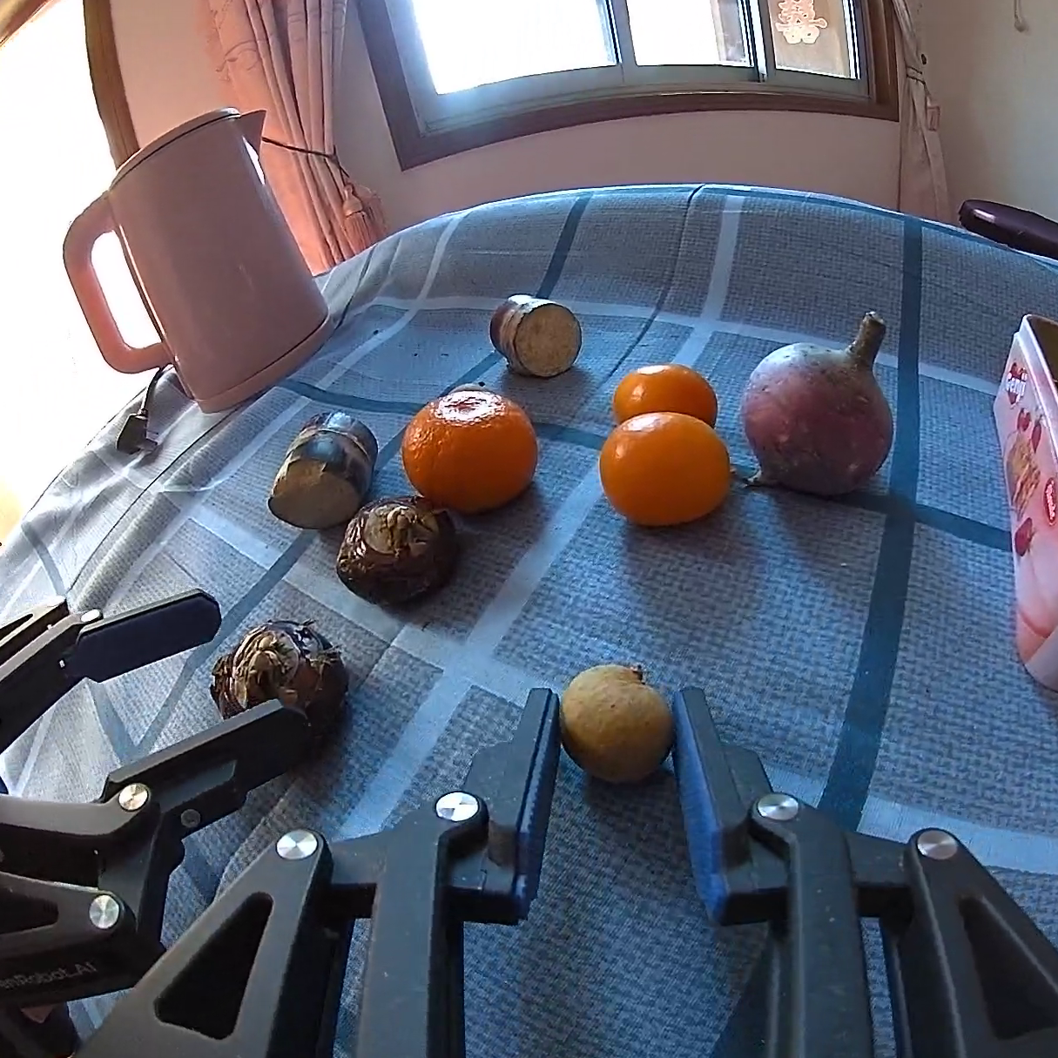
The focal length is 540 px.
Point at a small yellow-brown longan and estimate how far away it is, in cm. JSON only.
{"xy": [618, 723], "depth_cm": 10.8}
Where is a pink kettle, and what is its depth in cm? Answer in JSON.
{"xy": [205, 255], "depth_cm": 24.8}
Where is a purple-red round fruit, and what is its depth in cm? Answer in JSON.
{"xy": [816, 429], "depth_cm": 14.6}
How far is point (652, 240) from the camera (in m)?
0.274
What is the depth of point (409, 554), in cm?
15.5
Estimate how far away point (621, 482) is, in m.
0.158
